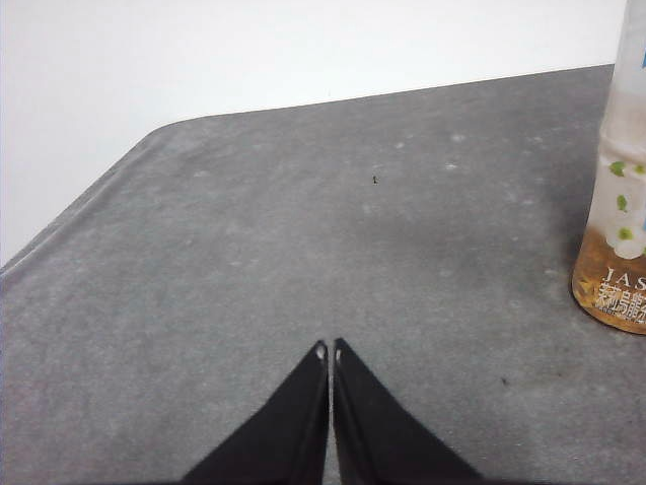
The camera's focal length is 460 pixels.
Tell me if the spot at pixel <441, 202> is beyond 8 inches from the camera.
Yes

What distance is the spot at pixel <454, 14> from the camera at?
Approximately 24.1 inches

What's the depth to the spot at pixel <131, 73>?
Approximately 27.6 inches

